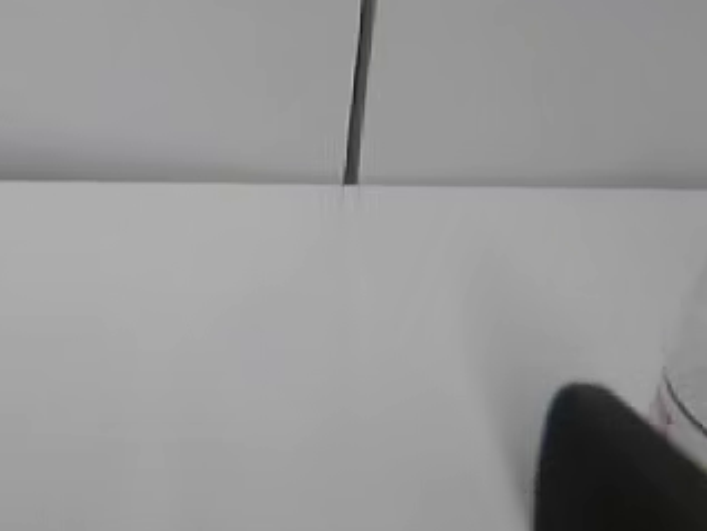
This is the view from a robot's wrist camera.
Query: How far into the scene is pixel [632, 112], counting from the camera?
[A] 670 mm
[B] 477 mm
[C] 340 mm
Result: [A] 670 mm
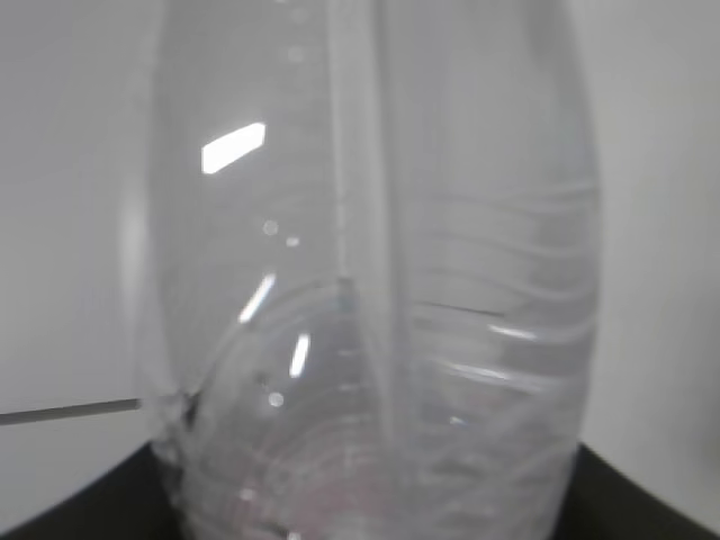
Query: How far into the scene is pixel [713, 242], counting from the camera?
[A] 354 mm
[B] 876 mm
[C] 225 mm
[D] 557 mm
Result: [C] 225 mm
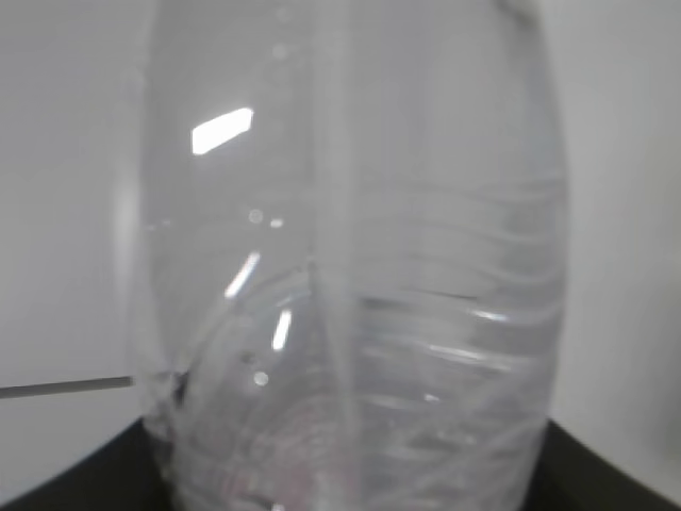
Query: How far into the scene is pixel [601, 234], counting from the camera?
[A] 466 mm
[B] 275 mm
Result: [B] 275 mm
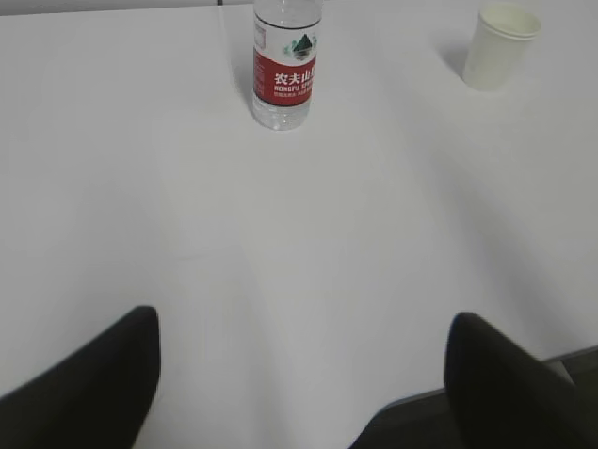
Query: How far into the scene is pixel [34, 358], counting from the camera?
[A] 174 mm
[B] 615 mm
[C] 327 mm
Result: [C] 327 mm
